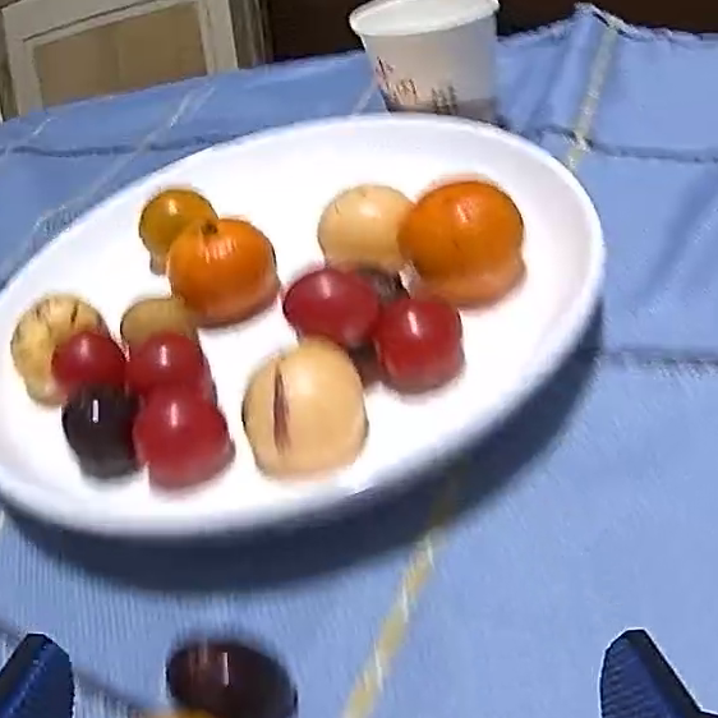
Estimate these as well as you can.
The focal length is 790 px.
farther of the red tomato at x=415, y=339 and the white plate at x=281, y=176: the white plate
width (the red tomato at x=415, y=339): 2.8 cm
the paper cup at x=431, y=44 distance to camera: 33.6 cm
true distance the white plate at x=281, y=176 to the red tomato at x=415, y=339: 17.3 cm
